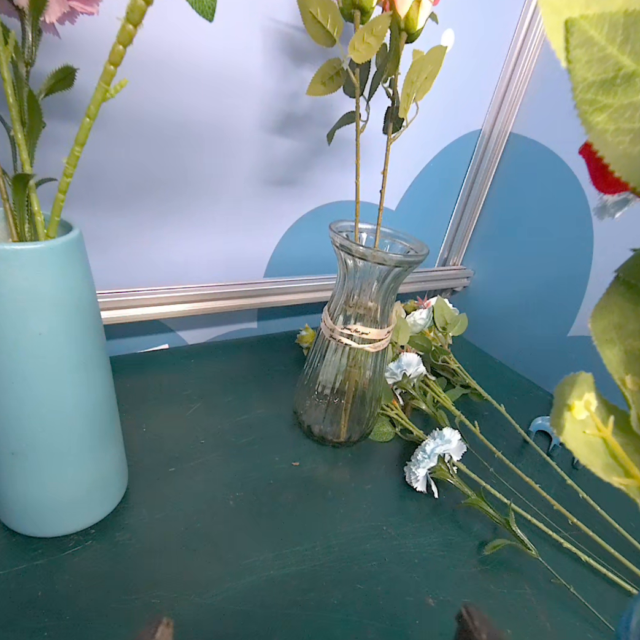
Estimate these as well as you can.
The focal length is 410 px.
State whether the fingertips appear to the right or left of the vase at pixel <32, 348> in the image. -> right
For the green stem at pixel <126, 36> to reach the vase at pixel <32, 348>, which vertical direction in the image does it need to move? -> down
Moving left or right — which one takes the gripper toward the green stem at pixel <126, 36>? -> left
